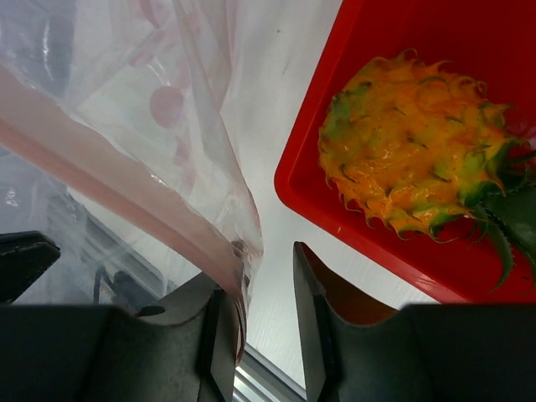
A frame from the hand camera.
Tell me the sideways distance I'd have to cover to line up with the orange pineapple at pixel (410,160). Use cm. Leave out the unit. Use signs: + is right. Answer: +7.3
